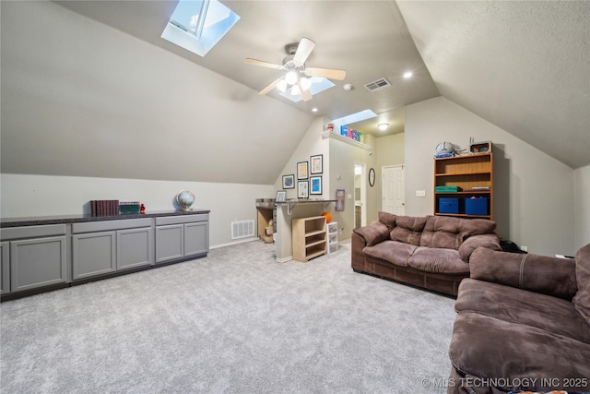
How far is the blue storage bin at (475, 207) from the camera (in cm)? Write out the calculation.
Opposite edges: (464, 206), (488, 206)
Physical size ≈ 37.3 cm
Apparent size = 488 − 464 = 24 px
Focal length ≈ 210 px
Depth = focal length × physical size / apparent size = 210 × 37.3 / 24 = 326.4 cm
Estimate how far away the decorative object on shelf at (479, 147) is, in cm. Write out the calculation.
Opposite edges: (469, 148), (492, 146)
Physical size ≈ 37.7 cm
Apparent size = √((492 − 469)² + (148 − 146)²) = 23 px
Depth = focal length × physical size / apparent size = 210 × 37.7 / 23 = 344.2 cm
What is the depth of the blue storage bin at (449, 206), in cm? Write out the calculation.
Opposite edges: (438, 205), (459, 205)
Physical size ≈ 35.6 cm
Apparent size = 459 − 438 = 21 px
Depth = focal length × physical size / apparent size = 210 × 35.6 / 21 = 356.0 cm
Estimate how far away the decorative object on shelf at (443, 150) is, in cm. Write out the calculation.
Opposite edges: (435, 150), (455, 150)
Physical size ≈ 35.8 cm
Apparent size = 455 − 435 = 20 px
Depth = focal length × physical size / apparent size = 210 × 35.8 / 20 = 375.9 cm
